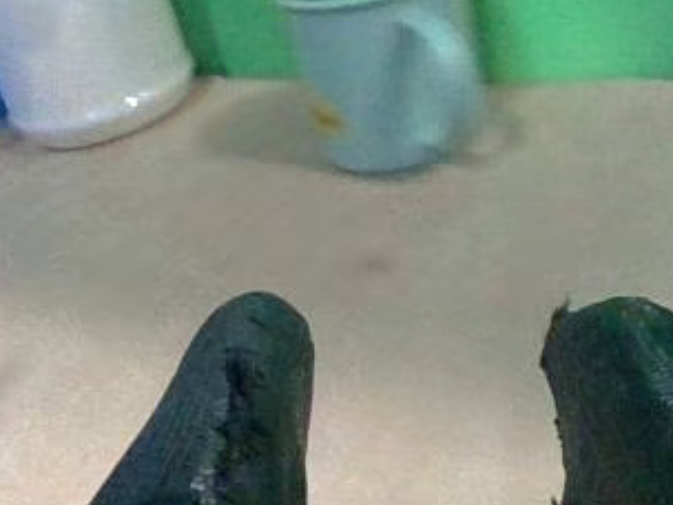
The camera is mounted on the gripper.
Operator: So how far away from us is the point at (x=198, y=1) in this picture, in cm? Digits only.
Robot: 54.4
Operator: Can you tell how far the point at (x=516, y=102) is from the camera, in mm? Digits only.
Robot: 415
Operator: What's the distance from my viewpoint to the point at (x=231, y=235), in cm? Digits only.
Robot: 38.3
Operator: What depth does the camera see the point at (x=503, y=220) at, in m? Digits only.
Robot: 0.337
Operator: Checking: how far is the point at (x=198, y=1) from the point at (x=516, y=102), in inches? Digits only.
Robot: 8.9
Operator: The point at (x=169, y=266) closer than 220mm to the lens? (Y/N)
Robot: N
